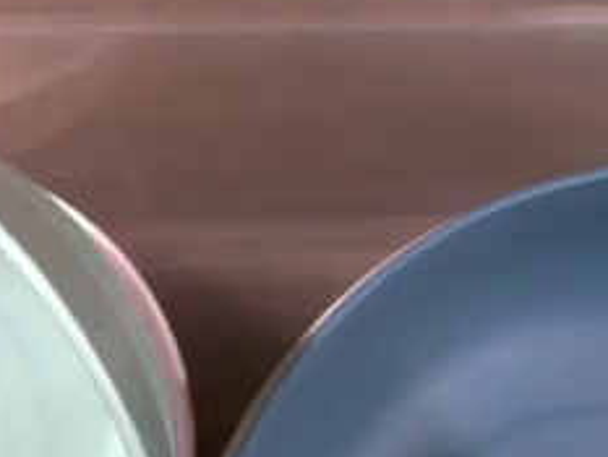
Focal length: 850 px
between pixel 408,385 and pixel 178,56 which is further from camera pixel 178,56
For the log: distance between pixel 225,278 and pixel 528,22, in inches? 4.8
Which is closest to the camera between pixel 225,278 and pixel 528,22? pixel 225,278
What is the distance between the camera and pixel 176,113, in inches? 9.6
Could you tell me how far apart pixel 489,92 and pixel 217,283 really are, in inches? 3.9
what's the real distance pixel 408,385 to pixel 178,56
(Unit: inches) 4.6
